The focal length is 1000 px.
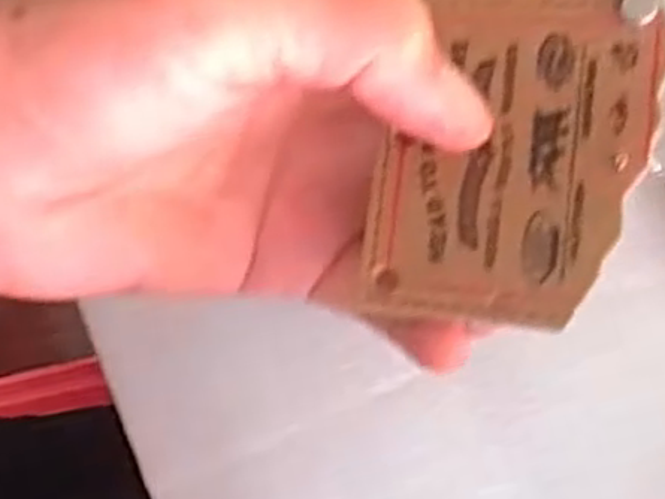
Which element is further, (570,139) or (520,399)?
(520,399)

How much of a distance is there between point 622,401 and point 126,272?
125 mm

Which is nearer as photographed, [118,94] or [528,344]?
[118,94]

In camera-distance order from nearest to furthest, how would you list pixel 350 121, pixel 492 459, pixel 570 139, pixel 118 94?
1. pixel 118 94
2. pixel 570 139
3. pixel 350 121
4. pixel 492 459

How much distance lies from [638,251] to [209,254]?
0.114m

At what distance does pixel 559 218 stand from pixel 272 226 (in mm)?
66

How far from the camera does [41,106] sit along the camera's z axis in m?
0.173

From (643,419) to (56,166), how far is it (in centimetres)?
15.3

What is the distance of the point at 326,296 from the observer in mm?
229

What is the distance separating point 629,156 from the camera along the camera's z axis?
0.617 ft

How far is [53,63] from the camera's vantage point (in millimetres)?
169

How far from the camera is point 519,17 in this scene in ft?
0.651

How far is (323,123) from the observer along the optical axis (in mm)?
218

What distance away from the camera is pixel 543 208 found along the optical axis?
191 millimetres

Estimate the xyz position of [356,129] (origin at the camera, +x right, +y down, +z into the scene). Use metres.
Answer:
(0.005, -0.026, 0.219)

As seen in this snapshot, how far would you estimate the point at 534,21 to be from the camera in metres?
0.198

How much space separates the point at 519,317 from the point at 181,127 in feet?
0.238

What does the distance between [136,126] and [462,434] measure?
117 mm

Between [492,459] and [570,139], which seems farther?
[492,459]

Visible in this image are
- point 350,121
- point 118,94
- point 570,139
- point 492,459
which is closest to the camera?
point 118,94

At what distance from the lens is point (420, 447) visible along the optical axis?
244mm

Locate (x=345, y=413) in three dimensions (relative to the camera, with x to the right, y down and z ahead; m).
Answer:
(0.003, 0.041, 0.247)

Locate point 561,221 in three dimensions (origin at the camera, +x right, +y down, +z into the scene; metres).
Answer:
(0.044, -0.005, 0.190)
